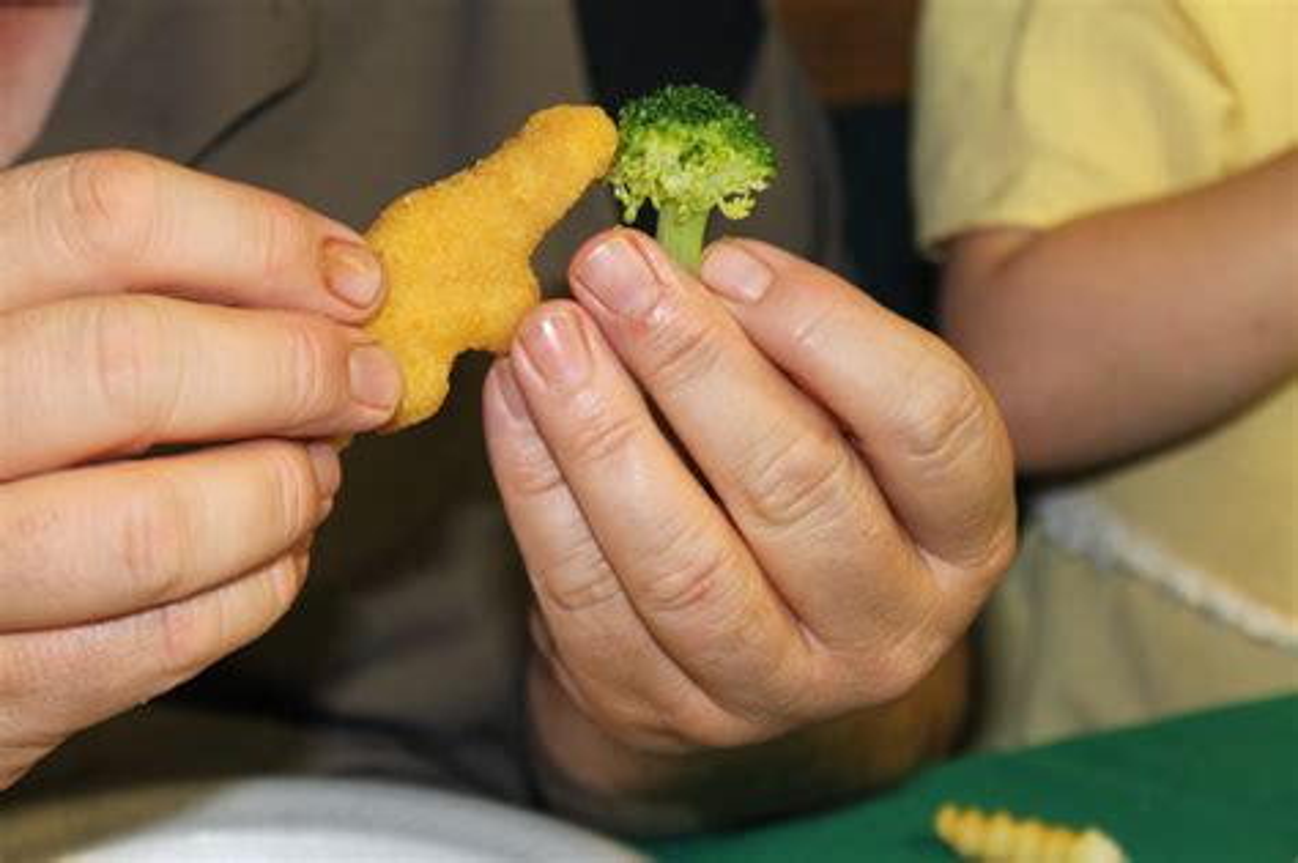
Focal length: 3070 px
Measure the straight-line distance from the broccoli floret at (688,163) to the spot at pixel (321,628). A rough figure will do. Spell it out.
Twenty centimetres
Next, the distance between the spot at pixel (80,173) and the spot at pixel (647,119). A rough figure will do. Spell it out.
Eight centimetres
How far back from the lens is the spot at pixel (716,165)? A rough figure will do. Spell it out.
Forty-four centimetres
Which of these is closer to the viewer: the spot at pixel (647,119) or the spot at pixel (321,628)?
The spot at pixel (647,119)
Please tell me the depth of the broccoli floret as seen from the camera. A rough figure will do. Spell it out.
Forty-four centimetres
